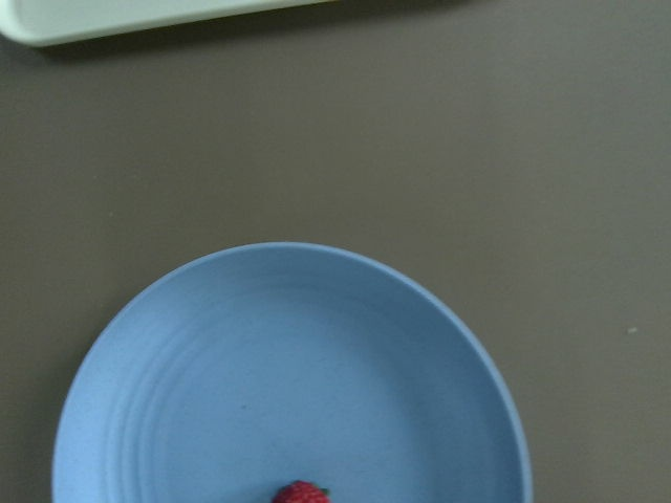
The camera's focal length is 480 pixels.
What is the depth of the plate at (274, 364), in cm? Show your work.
True size ~ 19.5 cm
Edge pixels: (78, 373), (498, 373)
Size in pixels = 498 - 78 = 420 px
Depth = focal length * true size / size in pixels = 480 * 19.5 / 420 = 22.3 cm
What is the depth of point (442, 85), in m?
0.243
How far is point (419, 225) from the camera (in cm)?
24.1
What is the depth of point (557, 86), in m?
0.235
